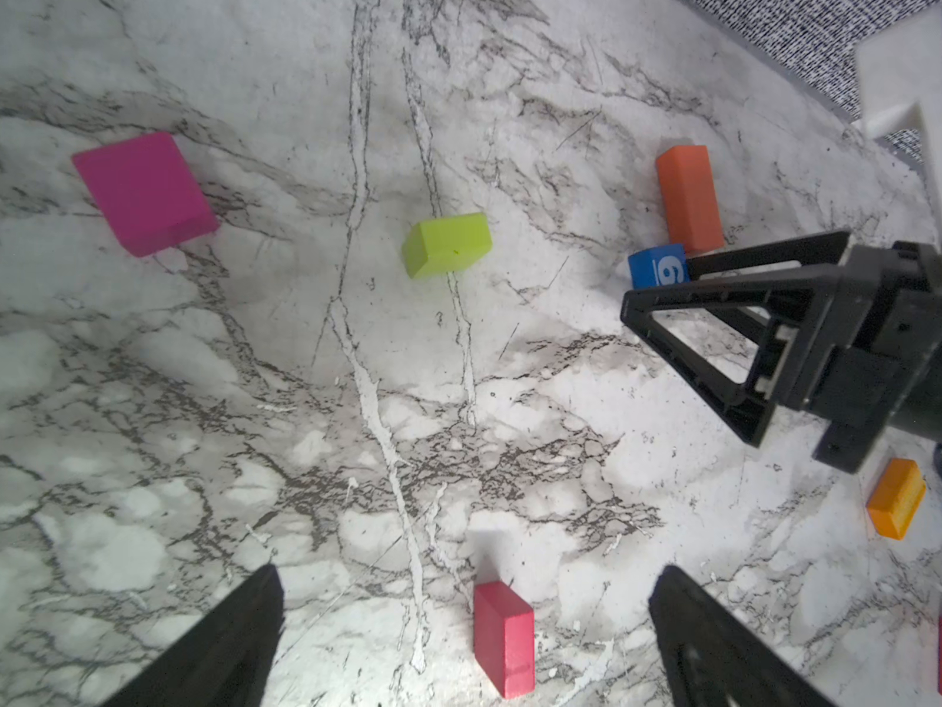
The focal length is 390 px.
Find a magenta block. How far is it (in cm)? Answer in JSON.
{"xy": [138, 178], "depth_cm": 13.4}
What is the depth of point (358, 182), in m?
0.177
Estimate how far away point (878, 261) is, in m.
0.146
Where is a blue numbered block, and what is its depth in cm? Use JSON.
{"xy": [656, 263], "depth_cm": 22.4}
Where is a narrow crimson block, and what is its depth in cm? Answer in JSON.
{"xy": [503, 646], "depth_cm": 16.0}
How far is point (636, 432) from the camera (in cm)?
23.0
